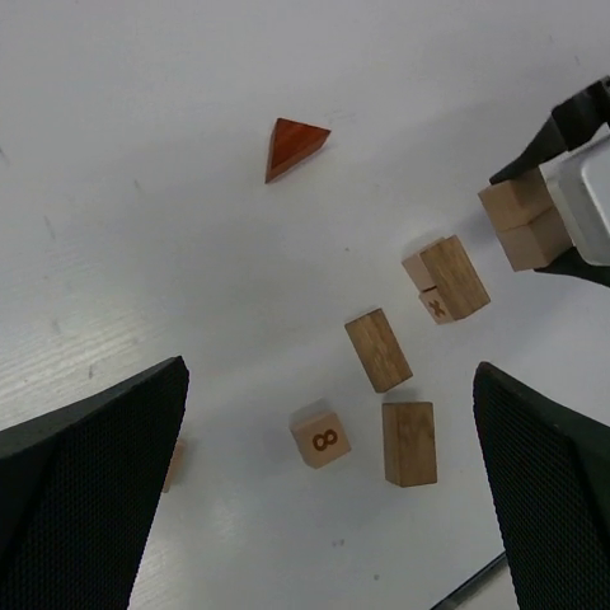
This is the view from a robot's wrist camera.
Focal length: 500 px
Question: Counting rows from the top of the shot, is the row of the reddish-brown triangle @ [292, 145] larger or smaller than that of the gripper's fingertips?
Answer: Smaller

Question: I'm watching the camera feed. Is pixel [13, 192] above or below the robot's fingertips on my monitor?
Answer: Above

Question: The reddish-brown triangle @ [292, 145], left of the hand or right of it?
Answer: Left

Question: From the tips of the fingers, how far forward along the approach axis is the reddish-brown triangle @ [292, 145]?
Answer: 24.7cm

